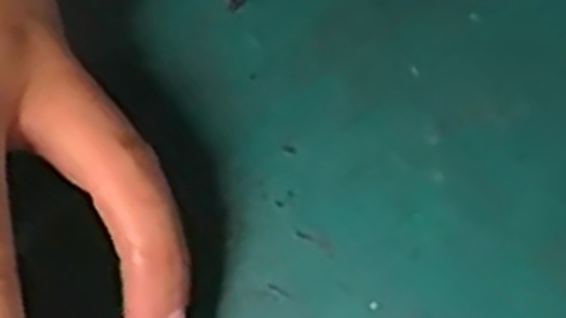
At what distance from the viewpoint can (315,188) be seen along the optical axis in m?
0.26

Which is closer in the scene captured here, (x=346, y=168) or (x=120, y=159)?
(x=120, y=159)

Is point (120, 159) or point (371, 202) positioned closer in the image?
point (120, 159)

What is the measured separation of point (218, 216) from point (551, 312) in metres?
0.08

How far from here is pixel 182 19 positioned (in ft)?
0.88

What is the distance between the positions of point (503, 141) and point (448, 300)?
4.1cm

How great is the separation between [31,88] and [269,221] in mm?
63

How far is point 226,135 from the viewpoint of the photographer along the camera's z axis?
0.857 feet

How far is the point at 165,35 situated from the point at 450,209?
0.273 ft

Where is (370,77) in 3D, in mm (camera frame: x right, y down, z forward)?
(21, -20, 262)

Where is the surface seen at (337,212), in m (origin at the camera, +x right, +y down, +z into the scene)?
(0.013, 0.013, 0.253)

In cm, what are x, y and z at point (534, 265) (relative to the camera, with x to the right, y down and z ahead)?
(5.9, 2.5, 24.5)

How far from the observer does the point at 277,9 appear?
26.8 centimetres

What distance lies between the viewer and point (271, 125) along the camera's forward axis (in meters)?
0.26

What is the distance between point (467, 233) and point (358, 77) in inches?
1.85

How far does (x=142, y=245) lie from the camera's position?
0.22 metres

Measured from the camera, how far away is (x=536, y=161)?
0.827 feet

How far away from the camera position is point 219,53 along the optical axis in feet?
0.88

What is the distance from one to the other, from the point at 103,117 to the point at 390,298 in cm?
7.6

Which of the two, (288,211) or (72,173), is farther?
(288,211)

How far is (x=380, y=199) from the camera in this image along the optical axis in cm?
25.3
